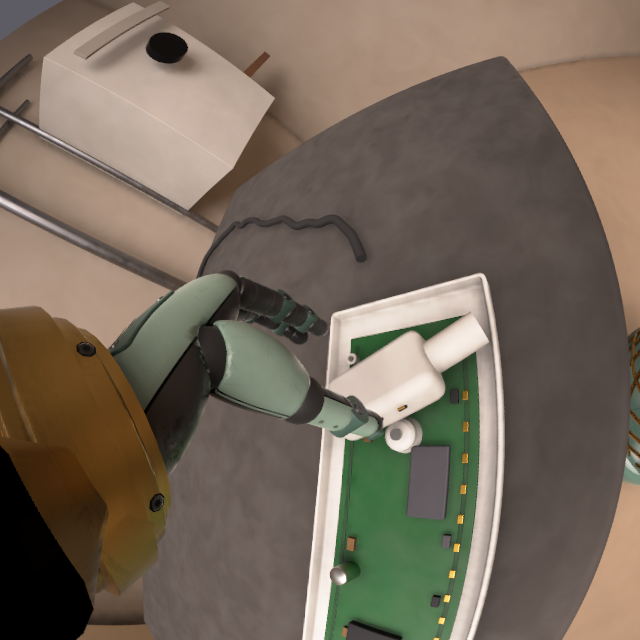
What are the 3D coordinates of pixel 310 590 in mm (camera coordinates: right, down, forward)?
(-10, 275, 200)

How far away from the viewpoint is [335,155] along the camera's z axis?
0.493 meters

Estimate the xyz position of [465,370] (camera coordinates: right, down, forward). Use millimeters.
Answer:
(118, 41, 210)

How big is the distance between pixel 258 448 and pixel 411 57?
83.54 inches

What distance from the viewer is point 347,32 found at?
1124mm

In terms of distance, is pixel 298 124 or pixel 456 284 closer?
pixel 456 284

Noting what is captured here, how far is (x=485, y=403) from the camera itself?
0.192m

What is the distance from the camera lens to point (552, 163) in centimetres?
20.3

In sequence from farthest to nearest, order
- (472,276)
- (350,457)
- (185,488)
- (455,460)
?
(185,488), (350,457), (472,276), (455,460)

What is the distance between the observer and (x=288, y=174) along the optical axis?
602 millimetres

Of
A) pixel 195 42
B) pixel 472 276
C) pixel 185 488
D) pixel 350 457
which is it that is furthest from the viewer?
pixel 195 42

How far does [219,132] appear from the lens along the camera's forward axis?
0.962 meters

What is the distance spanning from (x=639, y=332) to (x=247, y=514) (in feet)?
2.751

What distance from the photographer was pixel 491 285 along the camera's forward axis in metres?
0.225

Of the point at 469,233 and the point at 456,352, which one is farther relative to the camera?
the point at 469,233

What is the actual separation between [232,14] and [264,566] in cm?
243.1

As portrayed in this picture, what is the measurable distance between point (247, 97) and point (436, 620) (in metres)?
1.675

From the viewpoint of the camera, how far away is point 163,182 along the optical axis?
1127 mm

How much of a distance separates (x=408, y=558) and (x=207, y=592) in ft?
1.326

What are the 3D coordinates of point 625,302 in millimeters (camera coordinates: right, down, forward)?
(953, -55, 529)

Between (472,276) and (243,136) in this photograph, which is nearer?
(472,276)

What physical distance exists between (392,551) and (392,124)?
1.934 ft

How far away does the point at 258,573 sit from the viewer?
268mm
